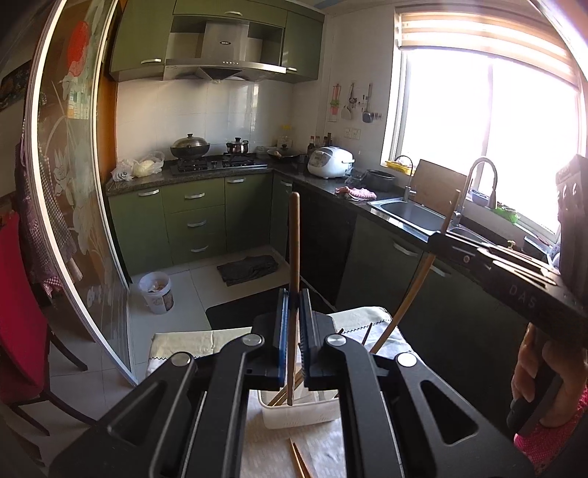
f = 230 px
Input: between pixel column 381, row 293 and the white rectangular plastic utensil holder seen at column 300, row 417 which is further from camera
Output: pixel column 381, row 293
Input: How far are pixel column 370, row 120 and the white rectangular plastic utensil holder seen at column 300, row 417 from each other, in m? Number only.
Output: 1.804
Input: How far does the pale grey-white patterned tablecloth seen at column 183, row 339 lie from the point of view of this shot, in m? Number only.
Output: 0.436
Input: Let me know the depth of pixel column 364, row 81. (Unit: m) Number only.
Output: 1.398
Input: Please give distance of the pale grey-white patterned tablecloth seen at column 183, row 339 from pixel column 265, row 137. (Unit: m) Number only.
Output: 2.106
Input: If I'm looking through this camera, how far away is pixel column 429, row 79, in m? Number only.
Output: 1.061
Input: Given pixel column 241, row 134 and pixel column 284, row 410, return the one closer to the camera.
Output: pixel column 284, row 410
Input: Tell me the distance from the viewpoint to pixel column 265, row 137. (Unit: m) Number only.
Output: 2.116
